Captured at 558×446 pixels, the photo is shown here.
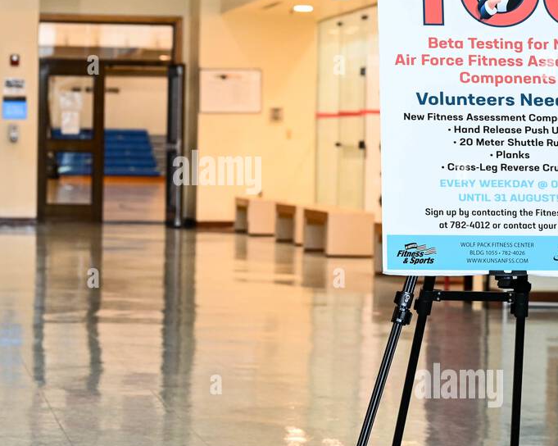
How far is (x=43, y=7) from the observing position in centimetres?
1834

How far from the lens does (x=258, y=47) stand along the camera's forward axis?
1794cm

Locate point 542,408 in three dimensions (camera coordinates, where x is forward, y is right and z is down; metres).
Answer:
(5.74, 1.06, 0.75)

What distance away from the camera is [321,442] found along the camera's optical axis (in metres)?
4.98

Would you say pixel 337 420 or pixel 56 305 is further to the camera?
pixel 56 305

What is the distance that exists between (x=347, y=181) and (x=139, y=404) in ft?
36.4

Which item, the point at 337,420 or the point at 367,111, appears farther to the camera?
the point at 367,111

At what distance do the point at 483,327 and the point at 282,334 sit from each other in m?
1.23

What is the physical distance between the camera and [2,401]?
558cm

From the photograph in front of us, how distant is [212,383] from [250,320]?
2.39 metres

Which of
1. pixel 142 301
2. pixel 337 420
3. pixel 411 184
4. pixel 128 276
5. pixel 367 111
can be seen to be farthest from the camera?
pixel 367 111

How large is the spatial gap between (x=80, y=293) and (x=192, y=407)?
4399mm

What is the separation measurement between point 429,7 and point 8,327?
189 inches

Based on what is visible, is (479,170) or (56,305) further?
(56,305)

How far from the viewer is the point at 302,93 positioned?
59.3 feet

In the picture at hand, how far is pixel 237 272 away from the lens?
11914 millimetres

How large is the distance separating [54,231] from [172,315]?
8358 mm

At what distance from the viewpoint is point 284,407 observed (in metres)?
5.65

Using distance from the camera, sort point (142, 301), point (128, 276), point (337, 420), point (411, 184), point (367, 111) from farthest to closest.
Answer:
point (367, 111), point (128, 276), point (142, 301), point (337, 420), point (411, 184)

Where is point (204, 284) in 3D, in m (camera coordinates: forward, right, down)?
(10.67, -0.57, 0.47)

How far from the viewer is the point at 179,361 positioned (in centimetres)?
679

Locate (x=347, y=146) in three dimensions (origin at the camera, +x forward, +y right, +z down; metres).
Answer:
(16.54, 0.80, -0.90)

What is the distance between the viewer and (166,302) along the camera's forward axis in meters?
9.42
